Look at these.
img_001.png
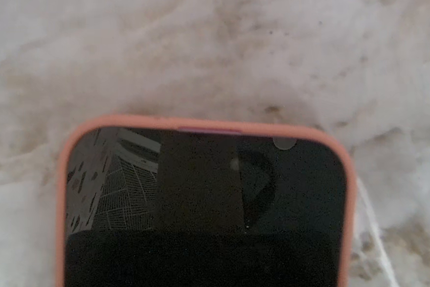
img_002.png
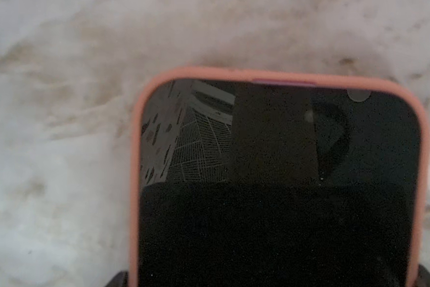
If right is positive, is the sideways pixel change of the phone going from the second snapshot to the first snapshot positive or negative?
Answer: negative
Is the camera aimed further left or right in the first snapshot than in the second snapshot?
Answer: right
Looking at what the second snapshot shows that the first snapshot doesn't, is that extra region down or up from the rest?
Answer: down
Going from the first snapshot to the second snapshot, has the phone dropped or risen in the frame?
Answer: risen
